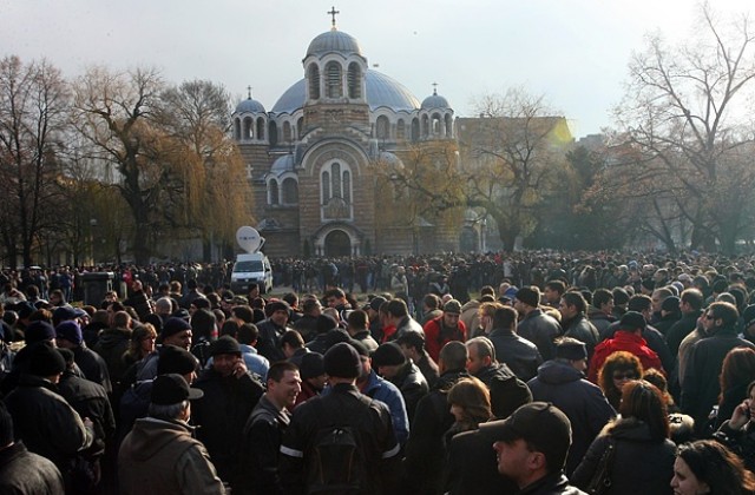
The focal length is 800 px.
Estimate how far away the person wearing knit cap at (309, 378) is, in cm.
574.2
